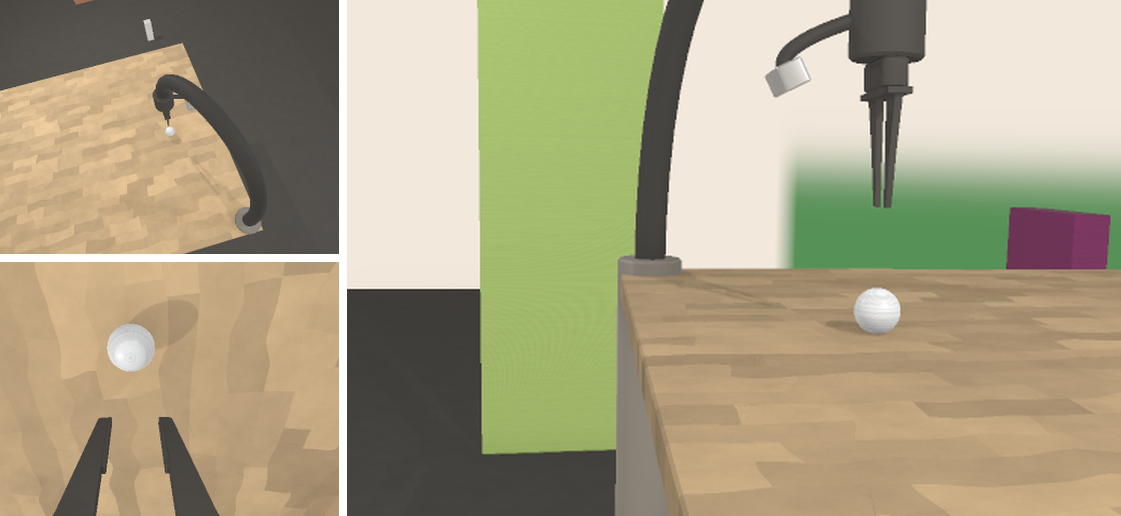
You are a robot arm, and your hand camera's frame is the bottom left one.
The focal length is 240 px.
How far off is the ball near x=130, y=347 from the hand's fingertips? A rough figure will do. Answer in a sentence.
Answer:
The straight-line distance between the gripper tips and the ball near x=130, y=347 is 8 cm.
